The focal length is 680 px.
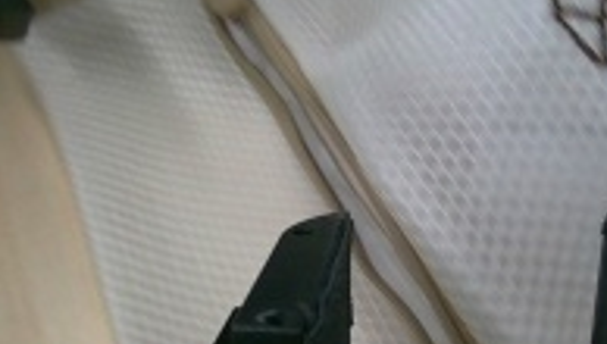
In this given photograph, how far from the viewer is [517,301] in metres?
0.163

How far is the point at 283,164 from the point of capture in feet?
0.705

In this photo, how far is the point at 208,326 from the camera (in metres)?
0.190

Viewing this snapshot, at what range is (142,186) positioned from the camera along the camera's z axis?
0.223 meters

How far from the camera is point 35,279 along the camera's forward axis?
212mm

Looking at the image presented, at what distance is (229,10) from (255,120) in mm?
53

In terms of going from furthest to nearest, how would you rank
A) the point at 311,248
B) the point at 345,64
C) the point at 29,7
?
1. the point at 345,64
2. the point at 29,7
3. the point at 311,248

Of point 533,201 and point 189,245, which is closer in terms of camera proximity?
point 533,201

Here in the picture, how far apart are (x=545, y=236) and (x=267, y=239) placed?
8.0cm

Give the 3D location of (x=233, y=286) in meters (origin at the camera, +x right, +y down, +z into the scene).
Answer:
(-0.019, 0.032, 0.195)

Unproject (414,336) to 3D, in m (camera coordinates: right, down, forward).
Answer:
(0.029, 0.043, 0.172)

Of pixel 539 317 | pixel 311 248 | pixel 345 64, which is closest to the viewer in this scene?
pixel 311 248

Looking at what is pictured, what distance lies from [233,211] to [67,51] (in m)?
0.103

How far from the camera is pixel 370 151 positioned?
0.675ft

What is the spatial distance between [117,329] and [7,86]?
0.373 ft

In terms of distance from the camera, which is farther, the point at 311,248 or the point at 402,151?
the point at 402,151

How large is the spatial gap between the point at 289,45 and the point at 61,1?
4.00 inches

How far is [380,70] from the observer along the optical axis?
8.58 inches

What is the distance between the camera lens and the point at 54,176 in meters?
0.234

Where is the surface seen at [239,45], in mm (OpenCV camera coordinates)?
(-21, -44, 249)

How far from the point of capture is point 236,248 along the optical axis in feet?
0.663

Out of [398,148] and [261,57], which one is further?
[261,57]
